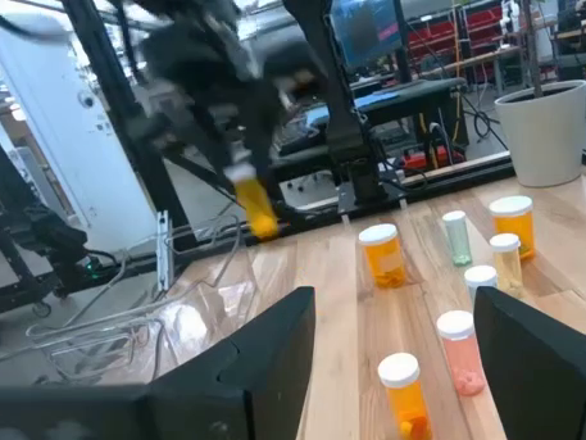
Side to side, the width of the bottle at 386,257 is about 4.8 cm.
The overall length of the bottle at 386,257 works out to 8.8 cm.
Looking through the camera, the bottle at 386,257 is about 55.0 cm away.
